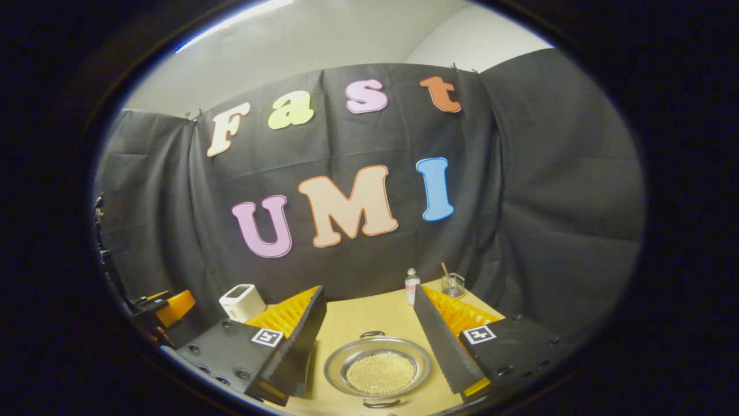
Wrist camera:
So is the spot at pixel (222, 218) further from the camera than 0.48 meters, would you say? Yes.
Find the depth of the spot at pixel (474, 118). Approx. 0.741 meters.
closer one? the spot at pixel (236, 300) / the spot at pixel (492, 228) The spot at pixel (236, 300).
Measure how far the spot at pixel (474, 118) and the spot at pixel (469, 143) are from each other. Approx. 0.178 meters.
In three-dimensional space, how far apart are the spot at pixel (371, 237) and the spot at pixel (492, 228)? Approx. 0.638 meters.
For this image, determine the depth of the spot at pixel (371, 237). Approx. 0.763 meters.
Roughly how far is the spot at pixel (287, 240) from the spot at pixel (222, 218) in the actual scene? Approx. 0.328 meters.
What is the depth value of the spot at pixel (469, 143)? Approx. 0.773 meters.
